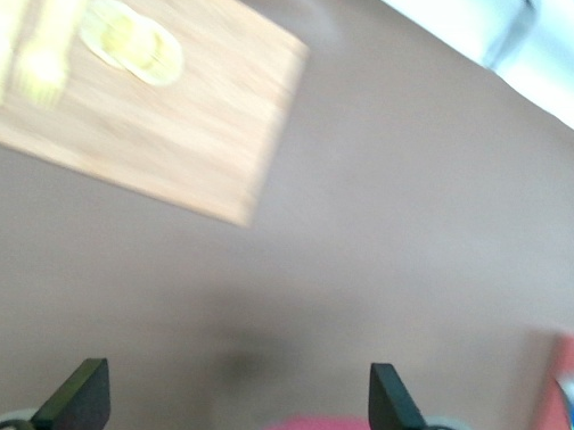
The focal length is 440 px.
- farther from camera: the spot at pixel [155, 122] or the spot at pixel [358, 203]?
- The spot at pixel [358, 203] is further away.
